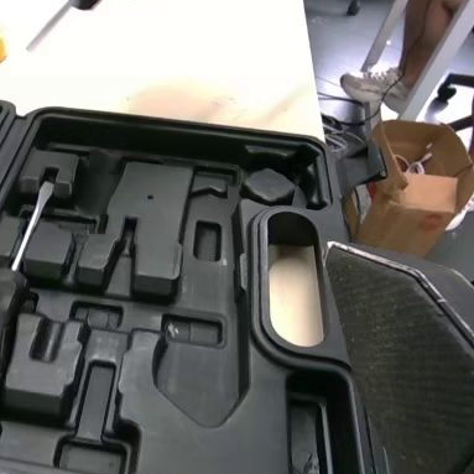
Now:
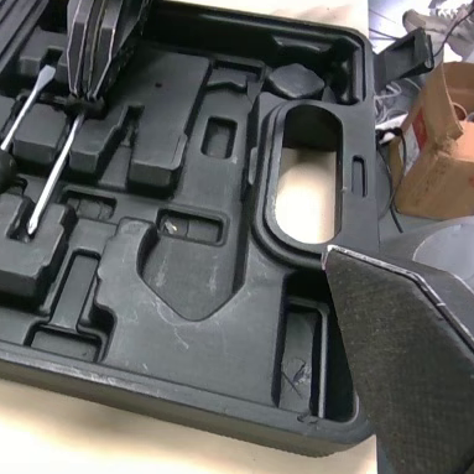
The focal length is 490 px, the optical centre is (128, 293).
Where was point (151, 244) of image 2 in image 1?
[161, 351]
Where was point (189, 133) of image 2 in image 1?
[182, 240]
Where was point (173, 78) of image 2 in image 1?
[162, 189]
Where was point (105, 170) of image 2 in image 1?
[110, 280]
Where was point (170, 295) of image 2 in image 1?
[183, 401]
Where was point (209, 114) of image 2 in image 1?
[196, 218]
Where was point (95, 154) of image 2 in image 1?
[101, 268]
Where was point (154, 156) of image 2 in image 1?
[154, 267]
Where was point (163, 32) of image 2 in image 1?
[147, 144]
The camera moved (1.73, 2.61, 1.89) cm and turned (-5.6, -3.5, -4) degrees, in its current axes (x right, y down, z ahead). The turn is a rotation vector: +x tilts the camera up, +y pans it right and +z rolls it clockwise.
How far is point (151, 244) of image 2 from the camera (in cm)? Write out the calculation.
In image 1: (161, 351)
Lens distortion: small
Without the rotation = (161, 351) rotated by (5.6, 3.5, 4) degrees = (188, 306)
Parallax in y = 306 − 244 = 62 px
Pixels from centre = 306 − 293 = 13 px
Depth = (focal length × move down − pixels from centre × move ahead) / parallax = (490 × 2.61 − 13 × 1.89) / 62 = (1278.9 − 24.57) / 62 = 1254.33 / 62 = 20.2 cm
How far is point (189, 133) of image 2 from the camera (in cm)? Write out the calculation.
In image 1: (182, 240)
Lens distortion: small
Without the rotation = (182, 240) rotated by (5.6, 3.5, 4) degrees = (219, 195)
Parallax in y = 195 − 133 = 62 px
Pixels from centre = 195 − 293 = -98 px
Depth = (focal length × move down − pixels from centre × move ahead) / parallax = (490 × 2.61 − (-98) × 1.89) / 62 = (1278.9 − (-185.22)) / 62 = 1464.12 / 62 = 23.6 cm
